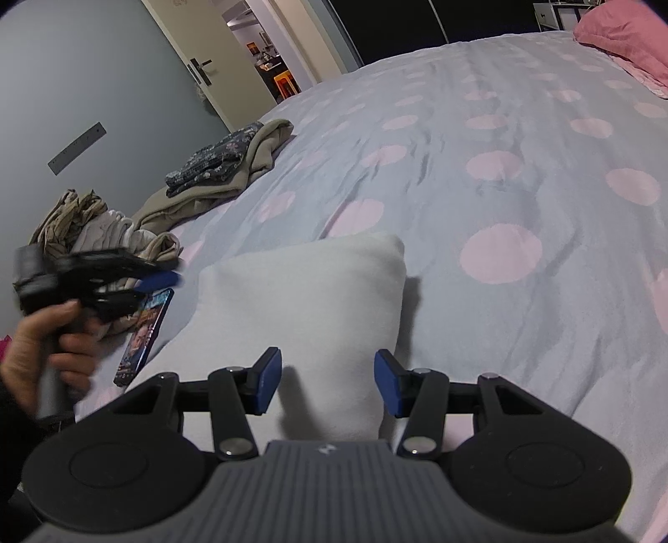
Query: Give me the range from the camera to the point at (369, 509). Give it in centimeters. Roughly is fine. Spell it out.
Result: four centimetres
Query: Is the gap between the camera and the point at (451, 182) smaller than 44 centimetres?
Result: yes
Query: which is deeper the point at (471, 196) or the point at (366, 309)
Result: the point at (471, 196)
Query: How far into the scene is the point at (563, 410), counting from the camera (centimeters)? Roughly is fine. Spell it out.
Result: fourteen centimetres
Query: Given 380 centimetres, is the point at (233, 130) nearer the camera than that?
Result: yes
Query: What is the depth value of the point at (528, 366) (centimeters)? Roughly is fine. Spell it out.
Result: sixteen centimetres
